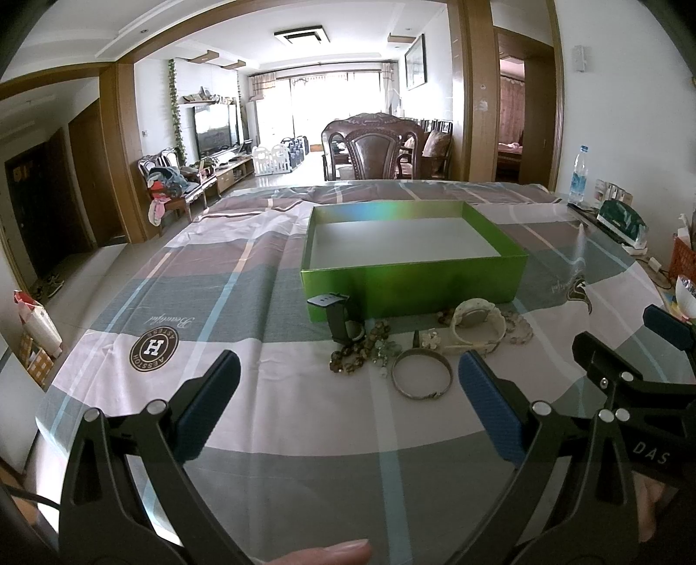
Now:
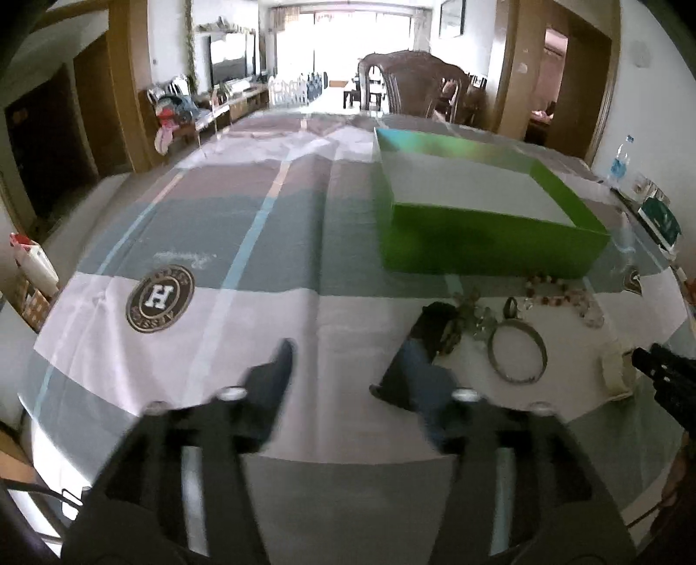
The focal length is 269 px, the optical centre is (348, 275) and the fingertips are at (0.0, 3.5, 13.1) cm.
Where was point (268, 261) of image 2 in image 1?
[229, 321]
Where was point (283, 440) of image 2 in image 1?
[228, 438]
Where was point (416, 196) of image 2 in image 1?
[335, 261]
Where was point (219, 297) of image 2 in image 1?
[195, 347]
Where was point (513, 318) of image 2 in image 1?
[418, 347]
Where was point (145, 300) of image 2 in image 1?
[144, 350]
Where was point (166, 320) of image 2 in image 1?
[158, 363]
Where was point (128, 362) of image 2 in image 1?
[130, 392]
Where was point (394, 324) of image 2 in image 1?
[314, 360]
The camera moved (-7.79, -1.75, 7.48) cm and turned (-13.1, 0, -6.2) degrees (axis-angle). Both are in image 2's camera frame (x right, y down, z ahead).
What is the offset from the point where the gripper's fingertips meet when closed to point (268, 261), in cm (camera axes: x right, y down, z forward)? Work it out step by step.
Same point in image 1: (229, 321)
Lens distortion: too large to triangulate
Estimated depth ≈ 24.9 cm
Right of the camera ≈ -7.7 cm
Down from the camera ≈ -1.4 cm
From the fingertips = (right, down, depth) - fingertips = (-7.7, -1.4, 24.9) - (0.0, 3.5, 13.1) = (-7.7, -4.9, 11.8) cm
Between the fingers? no
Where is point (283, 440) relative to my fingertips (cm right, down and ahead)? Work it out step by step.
Same point in image 1: (228, 438)
Lens distortion: too large to triangulate
Estimated depth ≈ 14.1 cm
Right of the camera ≈ -4.1 cm
Down from the camera ≈ 10.4 cm
From the fingertips = (right, down, depth) - fingertips = (-4.1, 10.4, 14.1) - (0.0, 3.5, 13.1) = (-4.1, 6.9, 1.0) cm
Between the fingers? no
